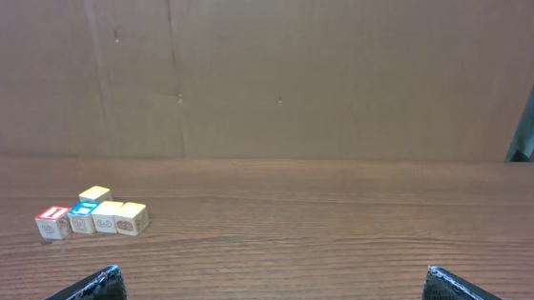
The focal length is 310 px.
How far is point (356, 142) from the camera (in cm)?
63.0
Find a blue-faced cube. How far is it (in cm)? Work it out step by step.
Location: (80, 213)
Edge pixels: (83, 202), (83, 232)
Size in pixels = 232 - 202 = 30 px
Physical size ≈ 4.1 cm
Depth = focal length · physical size / size in pixels = 310 · 4.1 / 30 = 42.4 cm
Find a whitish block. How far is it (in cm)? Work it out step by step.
Location: (52, 220)
Edge pixels: (52, 207), (54, 238)
Size in pixels = √((54 - 52)² + (238 - 207)²) = 31 px
Physical size ≈ 4.1 cm
Depth = focal length · physical size / size in pixels = 310 · 4.1 / 31 = 41.0 cm
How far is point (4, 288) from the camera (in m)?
0.33
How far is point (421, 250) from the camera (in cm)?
38.8
